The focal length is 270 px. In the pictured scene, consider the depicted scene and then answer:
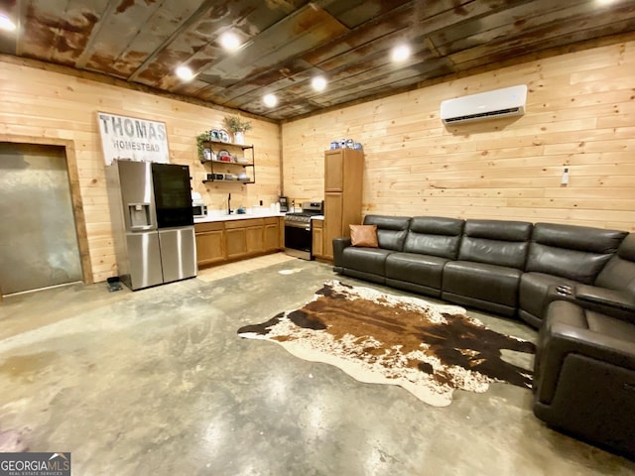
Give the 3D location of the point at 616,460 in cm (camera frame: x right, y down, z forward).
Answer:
(155, 115, 142)

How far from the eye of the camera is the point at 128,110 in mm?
4047

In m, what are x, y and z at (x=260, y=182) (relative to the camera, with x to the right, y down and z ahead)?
(-1.26, -1.22, 6.04)

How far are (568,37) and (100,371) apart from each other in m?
5.39

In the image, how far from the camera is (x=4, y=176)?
3.45m

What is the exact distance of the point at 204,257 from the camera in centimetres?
468

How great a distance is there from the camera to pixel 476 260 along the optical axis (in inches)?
138

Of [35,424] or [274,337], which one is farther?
[274,337]

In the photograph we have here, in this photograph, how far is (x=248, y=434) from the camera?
1.56 meters

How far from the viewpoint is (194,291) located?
3742mm

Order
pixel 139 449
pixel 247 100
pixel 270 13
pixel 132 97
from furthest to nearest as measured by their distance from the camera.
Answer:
1. pixel 247 100
2. pixel 132 97
3. pixel 270 13
4. pixel 139 449

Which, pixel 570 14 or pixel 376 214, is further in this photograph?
pixel 376 214

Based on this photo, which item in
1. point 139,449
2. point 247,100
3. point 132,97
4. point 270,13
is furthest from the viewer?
point 247,100

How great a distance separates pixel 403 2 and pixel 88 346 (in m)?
4.05

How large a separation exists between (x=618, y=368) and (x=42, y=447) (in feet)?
9.99

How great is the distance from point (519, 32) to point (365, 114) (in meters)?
2.36

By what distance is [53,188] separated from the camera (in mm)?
3768

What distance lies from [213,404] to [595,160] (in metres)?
4.42

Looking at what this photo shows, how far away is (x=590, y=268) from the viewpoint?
2.76 metres

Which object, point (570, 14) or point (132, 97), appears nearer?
point (570, 14)

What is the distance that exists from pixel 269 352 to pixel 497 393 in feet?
5.62

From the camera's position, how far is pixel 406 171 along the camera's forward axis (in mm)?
4445

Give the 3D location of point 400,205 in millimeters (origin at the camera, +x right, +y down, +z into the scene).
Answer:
(1391, -541, 4586)
